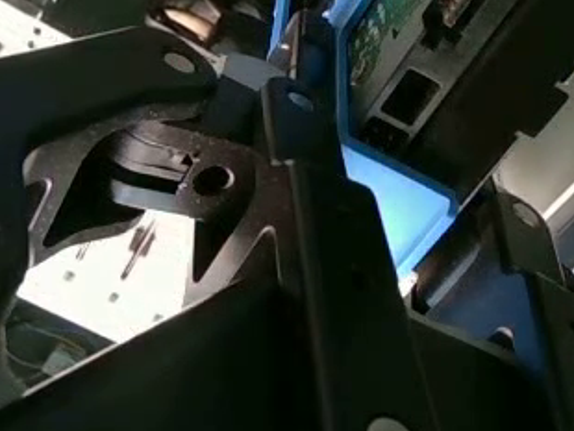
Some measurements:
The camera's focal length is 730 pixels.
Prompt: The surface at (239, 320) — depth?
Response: Around 81 mm

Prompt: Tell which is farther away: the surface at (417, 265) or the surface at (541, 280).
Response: The surface at (417, 265)

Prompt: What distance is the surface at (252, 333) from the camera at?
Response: Around 81 mm

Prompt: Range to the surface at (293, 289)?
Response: Around 84 mm

